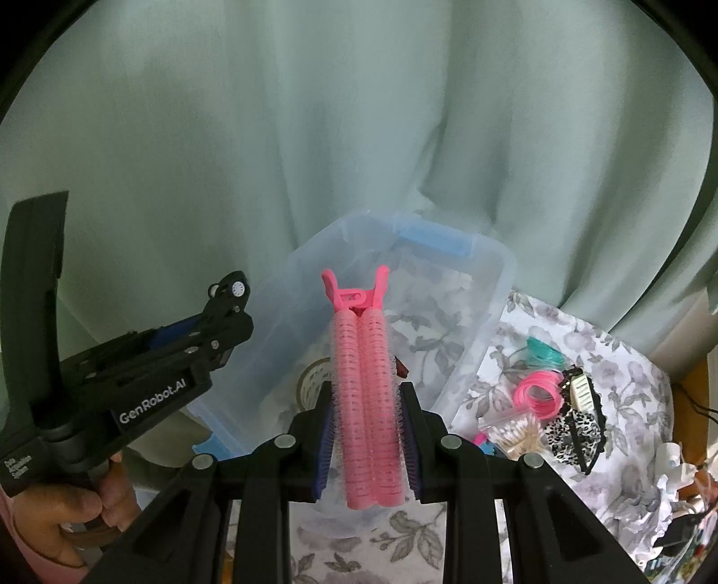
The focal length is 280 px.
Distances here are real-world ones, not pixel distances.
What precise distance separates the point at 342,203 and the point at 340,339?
332 millimetres

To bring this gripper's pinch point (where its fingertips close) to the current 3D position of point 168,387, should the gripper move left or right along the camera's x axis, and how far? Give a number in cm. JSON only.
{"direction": "left", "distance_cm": 7.2}

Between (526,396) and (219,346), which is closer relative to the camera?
(219,346)

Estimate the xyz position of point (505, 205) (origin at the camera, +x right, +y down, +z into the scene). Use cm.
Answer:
(19.2, -15.1, 32.1)

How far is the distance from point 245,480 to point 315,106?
15.38 inches

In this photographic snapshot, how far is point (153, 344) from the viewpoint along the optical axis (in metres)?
0.140

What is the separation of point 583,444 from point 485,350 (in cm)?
22.7

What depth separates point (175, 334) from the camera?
0.153 m

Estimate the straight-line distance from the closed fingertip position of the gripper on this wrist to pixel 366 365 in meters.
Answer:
0.023

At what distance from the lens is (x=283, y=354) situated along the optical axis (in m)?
0.337

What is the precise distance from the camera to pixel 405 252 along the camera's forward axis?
342 millimetres

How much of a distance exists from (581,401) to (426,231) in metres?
0.290

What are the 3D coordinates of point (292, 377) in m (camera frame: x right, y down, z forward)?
(-0.099, 0.085, 0.369)

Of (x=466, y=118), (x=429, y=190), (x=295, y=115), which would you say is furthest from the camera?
(x=429, y=190)

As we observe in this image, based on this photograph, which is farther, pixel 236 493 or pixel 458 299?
pixel 458 299

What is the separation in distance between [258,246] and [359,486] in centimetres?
31.9

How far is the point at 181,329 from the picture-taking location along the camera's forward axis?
15.8 cm

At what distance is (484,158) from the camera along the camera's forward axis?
0.958 feet

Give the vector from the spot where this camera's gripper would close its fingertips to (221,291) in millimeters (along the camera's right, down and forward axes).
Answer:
(-94, -52, 34)

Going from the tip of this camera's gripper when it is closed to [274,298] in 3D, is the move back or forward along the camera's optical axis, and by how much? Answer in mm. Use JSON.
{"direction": "forward", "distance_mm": 144}

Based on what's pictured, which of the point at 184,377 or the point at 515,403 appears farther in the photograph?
the point at 515,403

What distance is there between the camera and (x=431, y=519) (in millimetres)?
231

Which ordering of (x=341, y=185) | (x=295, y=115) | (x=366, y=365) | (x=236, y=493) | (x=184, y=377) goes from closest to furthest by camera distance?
(x=236, y=493) → (x=184, y=377) → (x=366, y=365) → (x=295, y=115) → (x=341, y=185)

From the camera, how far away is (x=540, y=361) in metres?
0.300

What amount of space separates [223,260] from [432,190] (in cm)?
33.6

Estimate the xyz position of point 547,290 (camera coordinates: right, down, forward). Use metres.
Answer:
(0.302, -0.042, 0.381)

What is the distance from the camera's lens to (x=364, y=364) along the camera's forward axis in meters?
0.113
